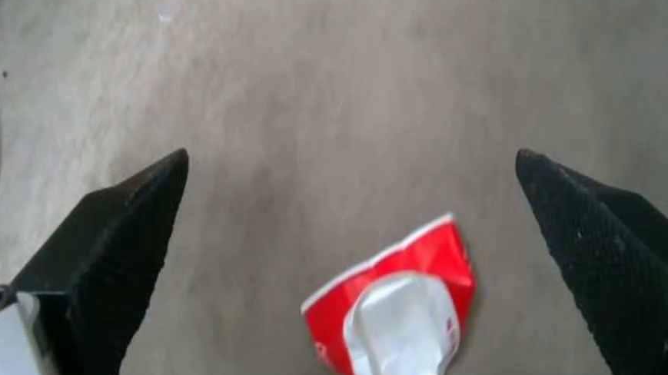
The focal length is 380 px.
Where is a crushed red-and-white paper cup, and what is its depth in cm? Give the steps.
Pixel: (385, 321)
Opposite edges: (333, 368), (474, 286)
Size in pixels = √((474 − 333)² + (368 − 286)²) = 163 px
Actual size ≈ 13.3 cm
Distance from the camera = focal length × actual size / size in pixels = 380 × 13.3 / 163 = 31.0 cm
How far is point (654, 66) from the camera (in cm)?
34.7
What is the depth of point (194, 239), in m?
0.448
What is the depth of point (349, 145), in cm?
42.1
